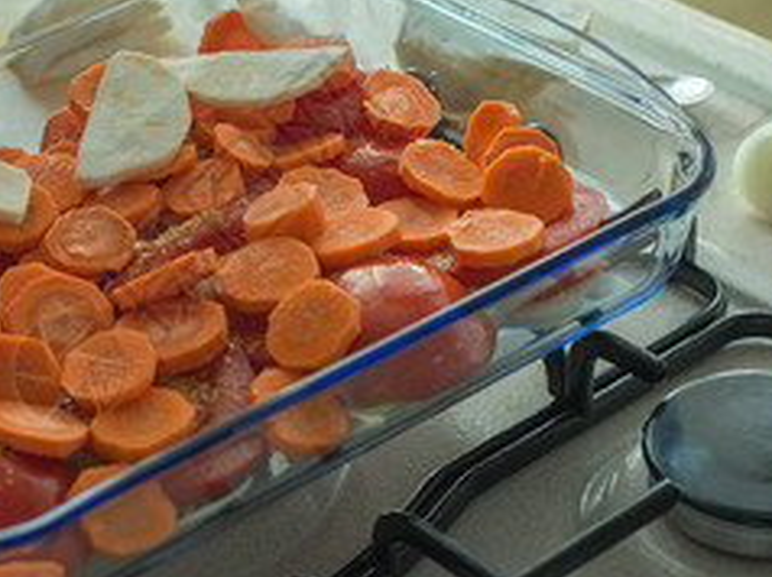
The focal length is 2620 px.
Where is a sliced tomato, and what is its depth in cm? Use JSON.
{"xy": [400, 309], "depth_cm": 79.1}
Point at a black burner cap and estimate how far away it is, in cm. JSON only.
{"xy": [767, 448], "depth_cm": 80.6}
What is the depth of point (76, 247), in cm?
83.7
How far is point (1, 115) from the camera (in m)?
0.970
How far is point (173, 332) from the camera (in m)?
0.795
